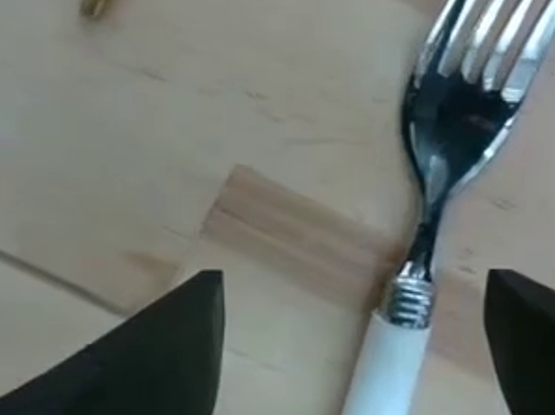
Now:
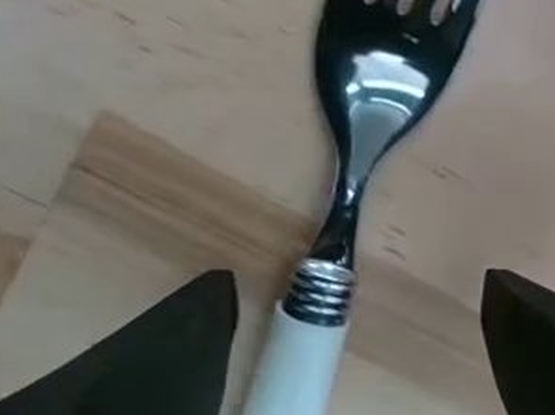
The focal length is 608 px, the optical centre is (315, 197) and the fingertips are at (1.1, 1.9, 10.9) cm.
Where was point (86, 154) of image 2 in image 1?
[224, 198]
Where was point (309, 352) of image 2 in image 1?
[399, 350]
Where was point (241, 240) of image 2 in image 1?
[348, 263]
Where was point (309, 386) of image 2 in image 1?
[399, 378]
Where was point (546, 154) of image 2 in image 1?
out of view
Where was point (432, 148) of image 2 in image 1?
[496, 187]
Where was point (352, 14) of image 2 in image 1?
[430, 84]
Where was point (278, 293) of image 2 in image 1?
[374, 303]
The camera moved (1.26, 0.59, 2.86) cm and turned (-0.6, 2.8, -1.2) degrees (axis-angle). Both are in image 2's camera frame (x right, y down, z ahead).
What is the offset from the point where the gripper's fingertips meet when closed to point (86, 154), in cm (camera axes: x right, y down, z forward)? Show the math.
Match in image 1: (224, 198)
Lens distortion: small
Corrected for the turn = (224, 198) rotated by (0.6, -2.8, 1.2) degrees = (193, 189)
Disparity in x = 193 - 86 = 107 px
Pixels from centre = 193 - 315 = -122 px
Depth = (focal length * move right - pixels from centre * move ahead) / disparity = (608 * 1.26 - (-122) * 2.86) / 107 = (766.08 - (-348.92)) / 107 = 1115 / 107 = 10.4 cm
Right of the camera = (x - centre x) * depth / focal length = (86 - 315) * 10.4 / 608 = -3.9 cm
Down from the camera = (y - centre y) * depth / focal length = (154 - 197) * 10.4 / 608 = -0.7 cm
Offset = (right, down, depth) - fingertips = (-3.9, -0.7, 10.4) - (1.1, 1.9, 10.9) = (-5.0, -2.6, -0.5) cm
Would the fingertips close on that exact spot? no
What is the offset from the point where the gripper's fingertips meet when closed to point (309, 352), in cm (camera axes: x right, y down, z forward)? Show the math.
Match in image 1: (399, 350)
Lens distortion: small
Corrected for the turn = (399, 350) rotated by (0.6, -2.8, 1.2) degrees = (366, 344)
Disparity in x = 366 - 309 = 57 px
Pixels from centre = 366 - 315 = 51 px
Depth = (focal length * move right - pixels from centre * move ahead) / disparity = (608 * 1.26 - 51 * 2.86) / 57 = (766.08 - 145.86) / 57 = 620.22 / 57 = 10.9 cm
Right of the camera = (x - centre x) * depth / focal length = (309 - 315) * 10.9 / 608 = -0.1 cm
Down from the camera = (y - centre y) * depth / focal length = (352 - 197) * 10.9 / 608 = 2.8 cm
Offset = (right, down, depth) - fingertips = (-0.1, 2.8, 10.9) - (1.1, 1.9, 10.9) = (-1.2, 0.9, 0.0) cm
Would the fingertips close on that exact spot? yes
